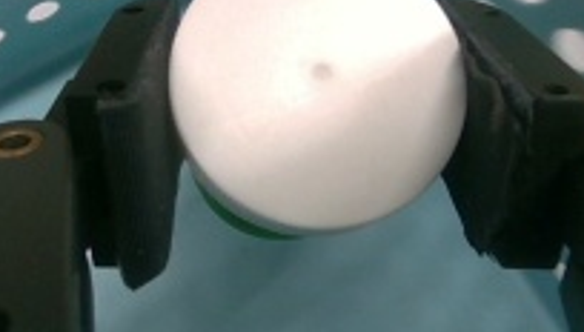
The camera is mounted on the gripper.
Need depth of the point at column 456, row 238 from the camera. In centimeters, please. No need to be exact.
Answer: 17 cm
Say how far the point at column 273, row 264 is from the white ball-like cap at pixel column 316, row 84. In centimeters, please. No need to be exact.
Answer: 10 cm
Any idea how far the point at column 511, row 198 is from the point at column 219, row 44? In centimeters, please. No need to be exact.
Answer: 4 cm
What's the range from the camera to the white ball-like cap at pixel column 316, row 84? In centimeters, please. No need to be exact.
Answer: 7 cm
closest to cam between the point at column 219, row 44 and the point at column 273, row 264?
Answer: the point at column 219, row 44
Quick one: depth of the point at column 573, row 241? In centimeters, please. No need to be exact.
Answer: 7 cm
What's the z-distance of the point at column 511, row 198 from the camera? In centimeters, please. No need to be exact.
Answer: 7 cm
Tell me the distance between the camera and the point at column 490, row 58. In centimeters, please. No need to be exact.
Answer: 7 cm
